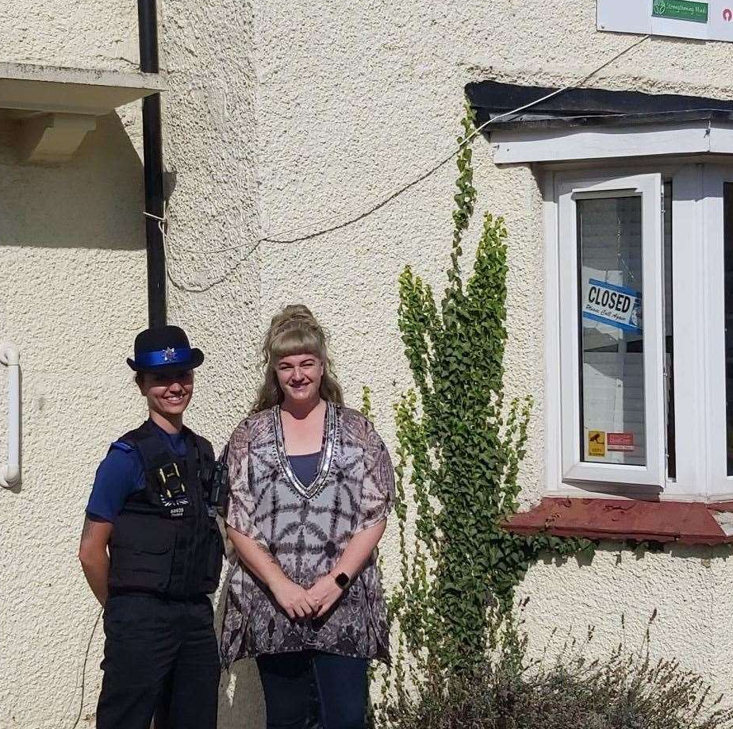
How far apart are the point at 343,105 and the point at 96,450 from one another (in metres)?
1.80

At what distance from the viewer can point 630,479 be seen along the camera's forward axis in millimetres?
6167

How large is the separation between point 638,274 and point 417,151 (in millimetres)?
1088

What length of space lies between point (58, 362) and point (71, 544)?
30.5 inches

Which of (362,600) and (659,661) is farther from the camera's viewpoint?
(659,661)

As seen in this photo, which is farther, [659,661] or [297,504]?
[659,661]

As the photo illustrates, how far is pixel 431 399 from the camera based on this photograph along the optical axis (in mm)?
6059

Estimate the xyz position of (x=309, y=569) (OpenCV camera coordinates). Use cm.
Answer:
(-19, 69, 496)

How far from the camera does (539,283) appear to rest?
6320mm

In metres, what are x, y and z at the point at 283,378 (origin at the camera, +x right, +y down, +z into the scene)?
(-0.28, 0.05, 5.00)

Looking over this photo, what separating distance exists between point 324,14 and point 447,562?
7.52ft

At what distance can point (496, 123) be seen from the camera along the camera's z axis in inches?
243

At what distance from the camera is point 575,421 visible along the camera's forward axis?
20.8ft

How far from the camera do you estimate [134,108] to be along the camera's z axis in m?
6.31

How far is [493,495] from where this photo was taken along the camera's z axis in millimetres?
6121

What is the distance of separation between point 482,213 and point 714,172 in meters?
0.98

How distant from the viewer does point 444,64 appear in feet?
20.0

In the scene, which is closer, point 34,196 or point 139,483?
point 139,483

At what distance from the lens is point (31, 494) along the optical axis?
6078mm

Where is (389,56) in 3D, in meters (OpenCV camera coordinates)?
(0.09, -1.26, 5.96)

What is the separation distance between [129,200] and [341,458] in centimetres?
189
